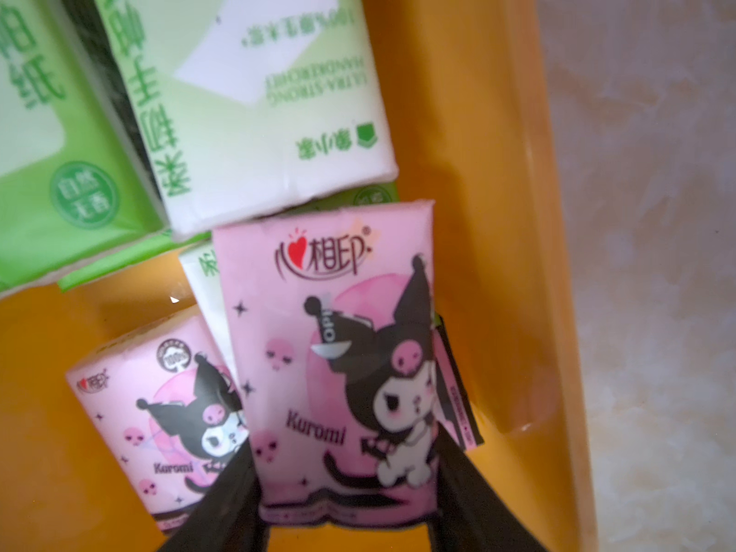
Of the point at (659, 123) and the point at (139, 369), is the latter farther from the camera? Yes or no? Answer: no
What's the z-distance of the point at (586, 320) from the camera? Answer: Around 15.7 cm.
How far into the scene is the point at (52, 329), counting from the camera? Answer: It's roughly 9.8 cm from the lens.
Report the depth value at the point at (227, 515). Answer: Close to 6.3 cm.
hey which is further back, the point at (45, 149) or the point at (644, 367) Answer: That's the point at (644, 367).
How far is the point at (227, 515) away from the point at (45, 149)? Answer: It comes to 7.8 cm.
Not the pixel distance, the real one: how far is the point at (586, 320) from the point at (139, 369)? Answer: It comes to 18.9 cm.
